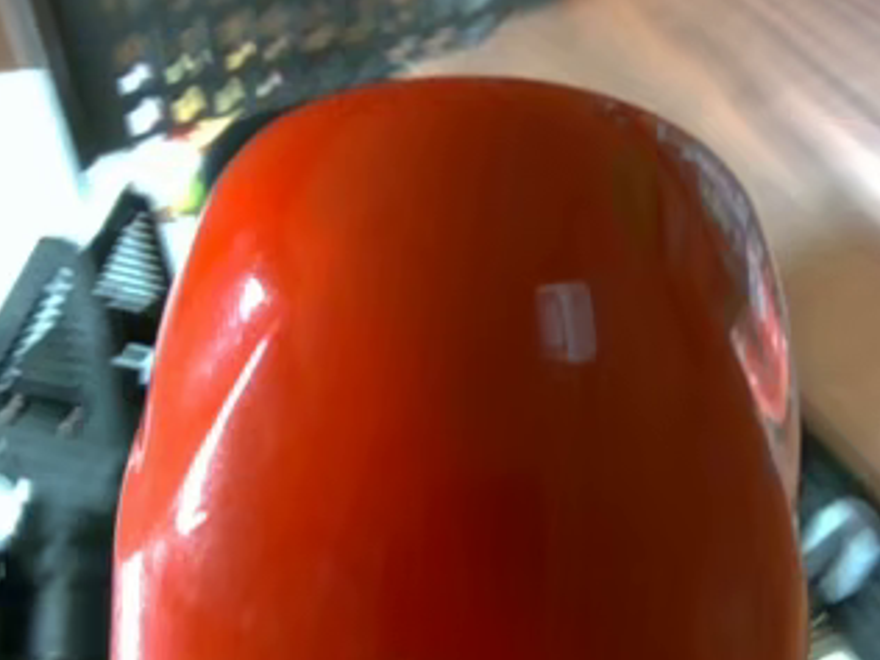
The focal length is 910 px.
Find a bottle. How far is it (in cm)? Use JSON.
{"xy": [463, 594], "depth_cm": 6.2}
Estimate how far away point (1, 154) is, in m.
2.240
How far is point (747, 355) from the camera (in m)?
0.073
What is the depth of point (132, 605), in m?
0.073
